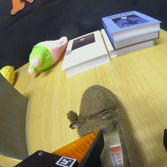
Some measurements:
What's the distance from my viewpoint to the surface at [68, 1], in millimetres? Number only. 564
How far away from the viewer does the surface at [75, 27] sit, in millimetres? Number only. 695
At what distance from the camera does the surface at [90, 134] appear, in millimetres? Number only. 143
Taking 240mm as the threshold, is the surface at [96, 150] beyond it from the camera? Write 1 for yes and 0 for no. 0
